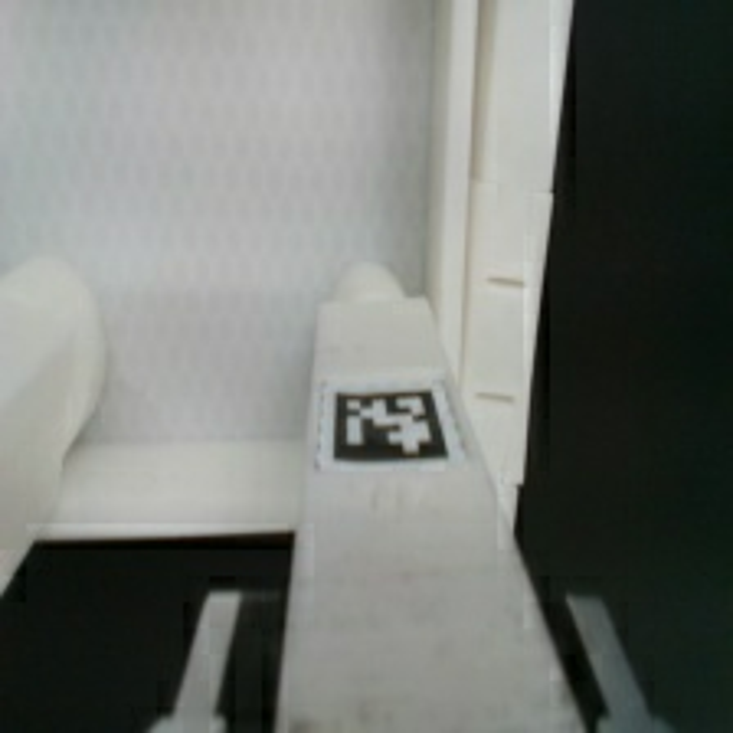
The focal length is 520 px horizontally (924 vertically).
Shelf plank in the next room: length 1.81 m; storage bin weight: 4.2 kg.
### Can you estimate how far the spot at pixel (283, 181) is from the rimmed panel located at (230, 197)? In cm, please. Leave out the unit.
1.7

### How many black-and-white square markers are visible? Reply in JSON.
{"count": 1}

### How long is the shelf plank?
The shelf plank is 1.81 m long.

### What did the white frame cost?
Can't tell from the photo.

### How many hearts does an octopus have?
An octopus has three hearts.

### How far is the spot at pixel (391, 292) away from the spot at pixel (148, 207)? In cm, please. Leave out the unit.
7.9

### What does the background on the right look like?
It is plain and very dark, almost black.

